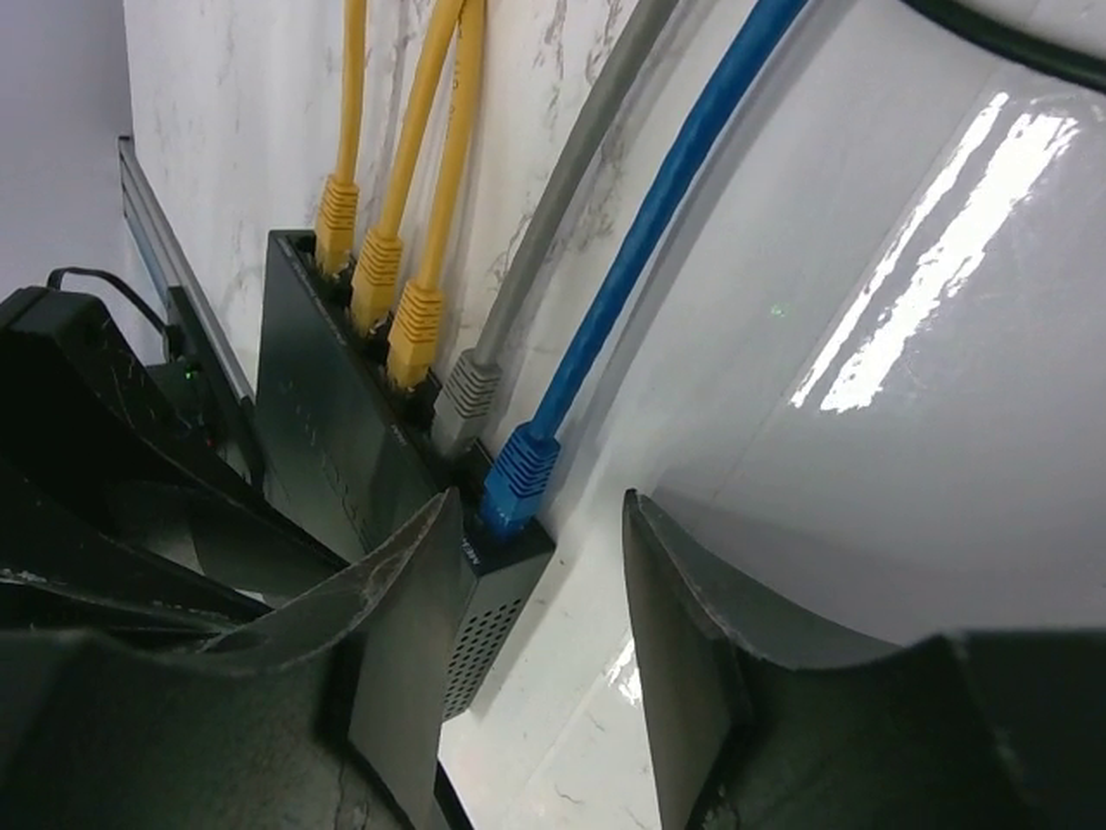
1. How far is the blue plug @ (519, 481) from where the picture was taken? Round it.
Somewhere near 6in.
